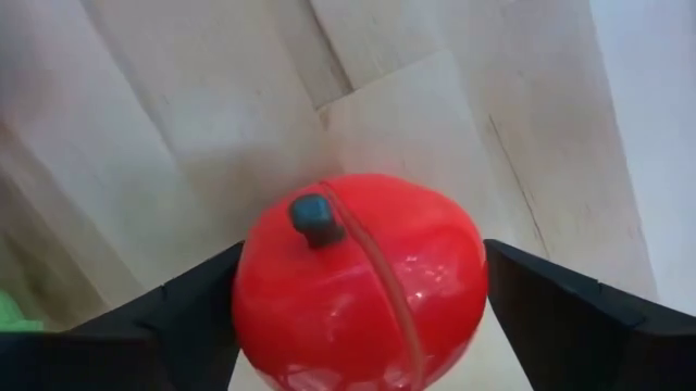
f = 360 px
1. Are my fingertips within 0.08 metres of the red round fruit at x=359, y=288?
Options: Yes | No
Yes
